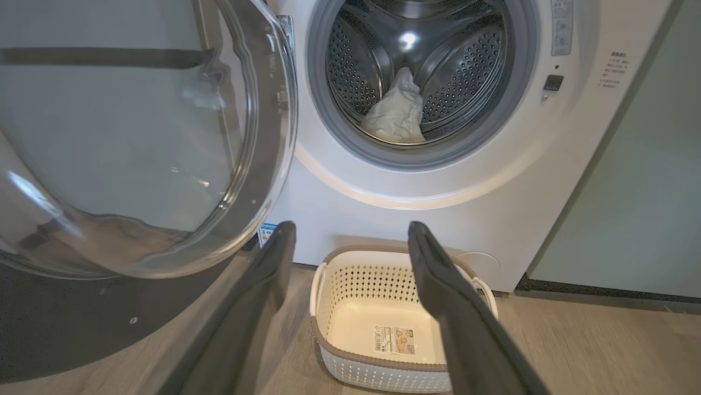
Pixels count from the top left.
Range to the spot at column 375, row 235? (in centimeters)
About 63.0 centimeters from the camera.
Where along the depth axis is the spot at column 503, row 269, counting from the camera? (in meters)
Its depth is about 0.628 meters.
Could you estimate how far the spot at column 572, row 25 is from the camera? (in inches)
That's 14.2 inches.
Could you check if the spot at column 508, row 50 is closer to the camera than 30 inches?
yes
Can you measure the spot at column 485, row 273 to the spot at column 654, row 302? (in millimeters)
About 434 millimeters, straight-line.
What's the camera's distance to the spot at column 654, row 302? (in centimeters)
It's roughly 65.3 centimeters from the lens.
